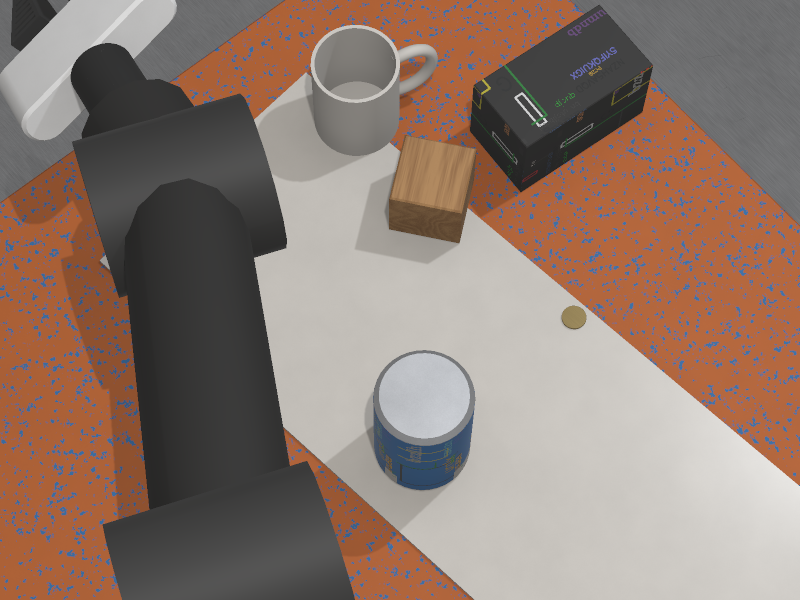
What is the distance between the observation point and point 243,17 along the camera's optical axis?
2593mm

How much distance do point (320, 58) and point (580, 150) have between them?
0.744 feet

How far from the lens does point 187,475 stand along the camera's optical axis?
1041mm

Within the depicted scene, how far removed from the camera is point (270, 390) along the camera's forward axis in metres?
1.107

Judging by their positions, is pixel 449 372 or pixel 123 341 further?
pixel 123 341

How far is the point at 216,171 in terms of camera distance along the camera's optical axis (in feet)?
3.967

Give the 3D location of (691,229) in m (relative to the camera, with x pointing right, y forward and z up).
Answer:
(0.236, 1.697, 0.057)

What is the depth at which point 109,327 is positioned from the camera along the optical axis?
1.660 metres

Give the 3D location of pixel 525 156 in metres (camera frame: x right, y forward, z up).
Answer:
(0.099, 1.650, 0.113)

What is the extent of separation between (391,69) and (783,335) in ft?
1.238

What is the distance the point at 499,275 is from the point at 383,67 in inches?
7.66

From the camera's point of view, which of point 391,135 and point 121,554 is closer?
point 121,554

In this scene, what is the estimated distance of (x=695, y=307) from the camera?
5.478ft

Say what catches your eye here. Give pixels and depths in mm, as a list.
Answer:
- can [423,419]: 1511 mm
- box [560,97]: 1654 mm

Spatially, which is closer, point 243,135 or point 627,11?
point 243,135

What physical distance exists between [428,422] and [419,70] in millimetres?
343

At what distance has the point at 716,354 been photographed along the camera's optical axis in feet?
5.426

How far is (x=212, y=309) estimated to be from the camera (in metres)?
1.126
